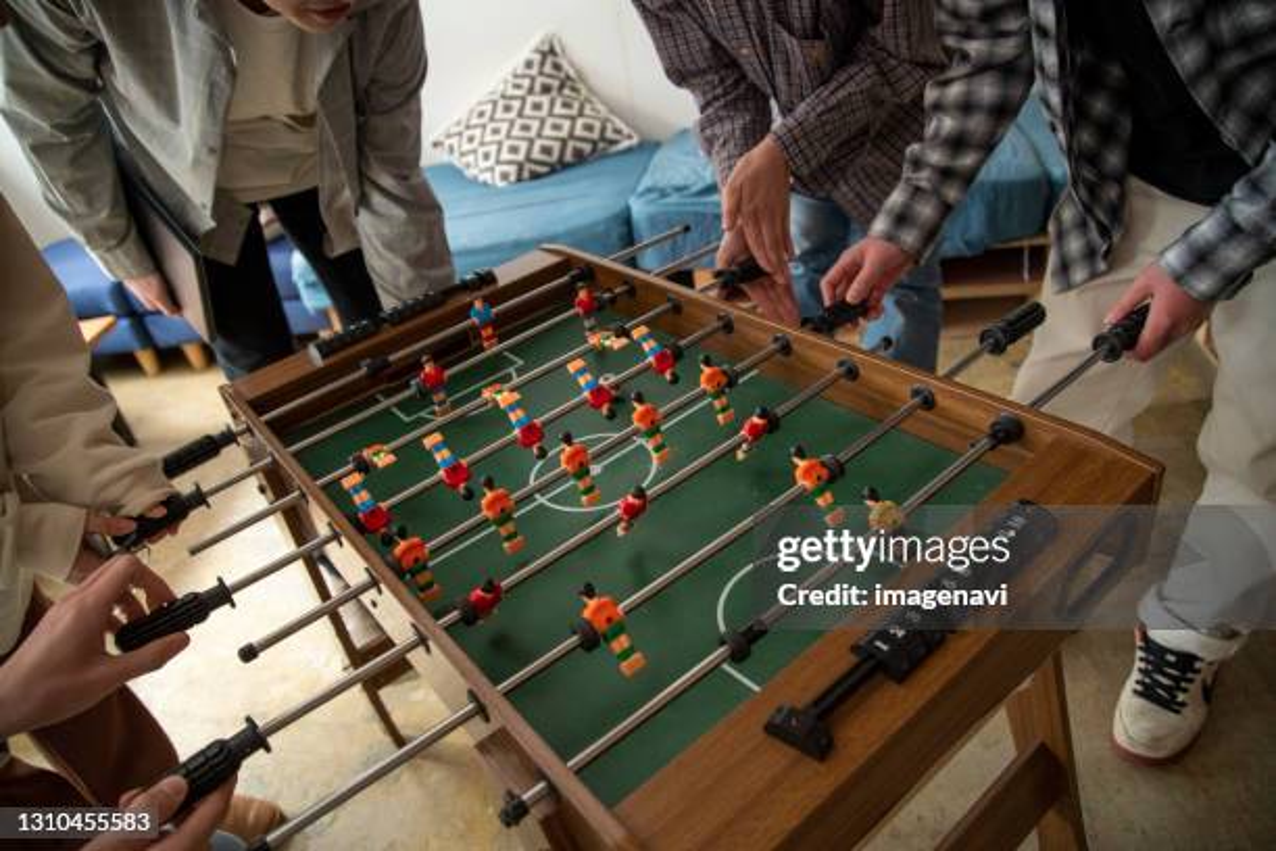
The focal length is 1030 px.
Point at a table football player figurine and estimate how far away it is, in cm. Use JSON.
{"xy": [607, 628], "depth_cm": 83.1}
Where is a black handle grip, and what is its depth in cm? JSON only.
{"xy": [174, 618], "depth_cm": 86.5}
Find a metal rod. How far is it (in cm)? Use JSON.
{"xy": [453, 330], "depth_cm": 126.6}
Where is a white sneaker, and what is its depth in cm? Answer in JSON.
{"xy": [1168, 693], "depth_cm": 123.4}
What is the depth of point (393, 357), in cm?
123.3
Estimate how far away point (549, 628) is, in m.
0.92
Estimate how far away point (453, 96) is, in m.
2.89
